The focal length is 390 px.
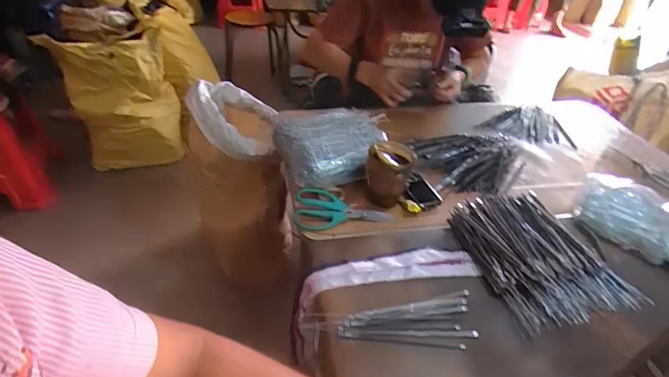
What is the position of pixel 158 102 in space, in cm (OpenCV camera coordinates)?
(-71.2, -34.7, 158.9)

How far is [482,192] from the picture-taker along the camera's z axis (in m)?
0.831

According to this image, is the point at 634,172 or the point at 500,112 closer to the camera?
the point at 634,172

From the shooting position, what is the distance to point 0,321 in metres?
0.195

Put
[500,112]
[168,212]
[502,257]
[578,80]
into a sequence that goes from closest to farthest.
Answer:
[502,257] < [500,112] < [578,80] < [168,212]

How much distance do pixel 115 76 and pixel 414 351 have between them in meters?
1.381

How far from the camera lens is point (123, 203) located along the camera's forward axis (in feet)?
5.819

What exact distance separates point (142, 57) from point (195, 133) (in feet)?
1.676

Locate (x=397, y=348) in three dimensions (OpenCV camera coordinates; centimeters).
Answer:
(8.4, 21.4, 52.6)

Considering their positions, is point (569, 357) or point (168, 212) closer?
point (569, 357)

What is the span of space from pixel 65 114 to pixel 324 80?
1.306 meters

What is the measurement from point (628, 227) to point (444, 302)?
40.8 cm

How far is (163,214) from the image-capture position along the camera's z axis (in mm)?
1717

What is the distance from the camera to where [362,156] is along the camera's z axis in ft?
2.497

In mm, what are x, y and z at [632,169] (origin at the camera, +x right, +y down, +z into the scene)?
(729, -46, 964)

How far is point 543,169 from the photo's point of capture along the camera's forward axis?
3.046 feet

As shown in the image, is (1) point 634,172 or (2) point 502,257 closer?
(2) point 502,257

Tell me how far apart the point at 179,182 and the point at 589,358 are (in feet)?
5.109

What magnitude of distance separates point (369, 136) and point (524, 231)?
13.08 inches

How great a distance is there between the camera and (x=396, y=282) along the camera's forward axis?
608mm

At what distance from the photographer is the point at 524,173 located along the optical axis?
90.7 cm

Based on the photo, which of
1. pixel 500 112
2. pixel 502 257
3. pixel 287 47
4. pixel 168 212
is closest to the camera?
pixel 502 257

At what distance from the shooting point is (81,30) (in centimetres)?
155.2
